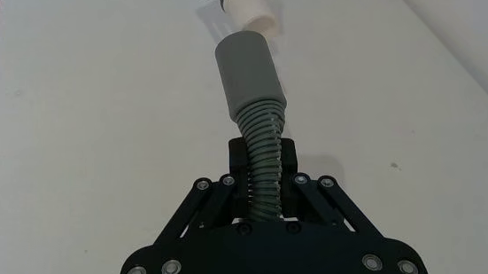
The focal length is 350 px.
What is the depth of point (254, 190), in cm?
15.6
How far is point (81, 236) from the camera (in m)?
0.24
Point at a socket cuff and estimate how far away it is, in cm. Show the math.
Location: (248, 77)
Edges: (222, 81), (274, 66)
Apparent size = sqrt((274 - 222)**2 + (81 - 66)**2) = 54 px
Real size ~ 2.7 cm
Distance = focal length * real size / apparent size = 350 * 2.7 / 54 = 17.5 cm
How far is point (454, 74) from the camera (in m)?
0.41
